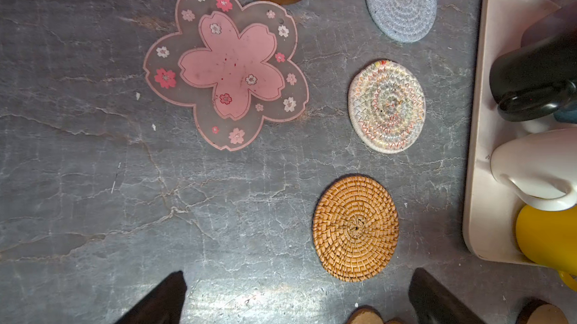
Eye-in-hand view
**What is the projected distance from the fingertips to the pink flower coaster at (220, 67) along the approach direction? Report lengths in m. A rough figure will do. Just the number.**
0.18

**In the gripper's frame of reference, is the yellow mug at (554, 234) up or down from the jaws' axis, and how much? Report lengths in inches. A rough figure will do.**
5 down

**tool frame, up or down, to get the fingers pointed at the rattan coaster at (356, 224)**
down

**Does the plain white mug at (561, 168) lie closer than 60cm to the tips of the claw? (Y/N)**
Y

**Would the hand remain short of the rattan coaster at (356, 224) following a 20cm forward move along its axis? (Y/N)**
N

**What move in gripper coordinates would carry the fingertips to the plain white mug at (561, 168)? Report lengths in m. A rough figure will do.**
0.28 to the right, 0.04 down, 0.15 forward

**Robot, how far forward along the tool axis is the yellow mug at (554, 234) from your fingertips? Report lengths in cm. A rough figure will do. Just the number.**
15

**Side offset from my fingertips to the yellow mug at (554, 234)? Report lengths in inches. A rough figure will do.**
13 to the right

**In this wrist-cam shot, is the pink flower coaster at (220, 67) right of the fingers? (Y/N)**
N

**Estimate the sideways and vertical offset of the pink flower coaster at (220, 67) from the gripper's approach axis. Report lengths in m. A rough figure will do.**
0.07 to the left, 0.05 up

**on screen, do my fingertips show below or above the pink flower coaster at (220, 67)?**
below

